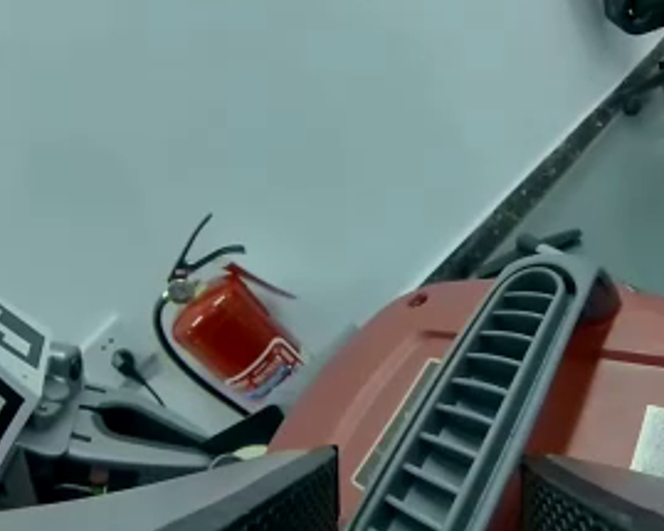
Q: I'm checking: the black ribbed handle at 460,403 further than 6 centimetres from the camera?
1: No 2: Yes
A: 2
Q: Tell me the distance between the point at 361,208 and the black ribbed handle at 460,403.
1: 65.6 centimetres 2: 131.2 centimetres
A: 1
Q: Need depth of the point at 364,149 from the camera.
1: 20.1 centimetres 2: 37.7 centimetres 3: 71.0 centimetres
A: 3
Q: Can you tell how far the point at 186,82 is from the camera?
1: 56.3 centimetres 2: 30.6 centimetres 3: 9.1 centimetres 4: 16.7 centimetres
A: 1
